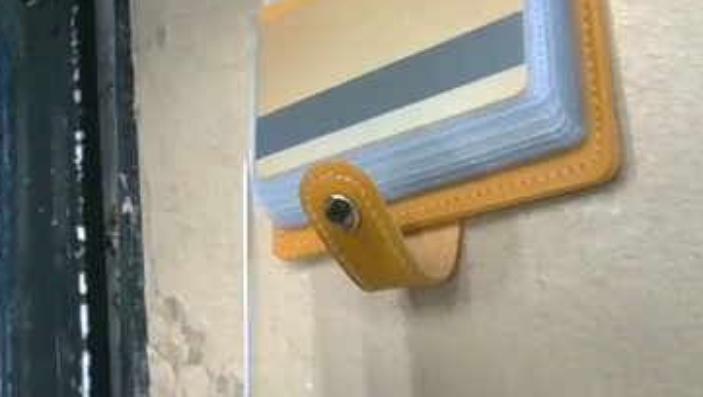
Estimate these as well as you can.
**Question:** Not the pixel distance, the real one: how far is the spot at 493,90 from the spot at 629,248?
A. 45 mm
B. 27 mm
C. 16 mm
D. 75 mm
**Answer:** A. 45 mm

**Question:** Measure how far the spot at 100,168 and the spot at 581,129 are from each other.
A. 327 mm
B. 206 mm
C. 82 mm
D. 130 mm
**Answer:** B. 206 mm

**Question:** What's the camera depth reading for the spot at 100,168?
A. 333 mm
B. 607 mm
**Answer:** A. 333 mm

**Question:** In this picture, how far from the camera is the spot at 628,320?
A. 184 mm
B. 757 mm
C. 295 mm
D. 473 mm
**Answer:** A. 184 mm

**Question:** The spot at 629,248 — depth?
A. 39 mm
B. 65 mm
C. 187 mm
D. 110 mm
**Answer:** C. 187 mm

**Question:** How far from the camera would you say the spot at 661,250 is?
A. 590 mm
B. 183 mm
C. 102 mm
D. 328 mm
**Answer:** B. 183 mm

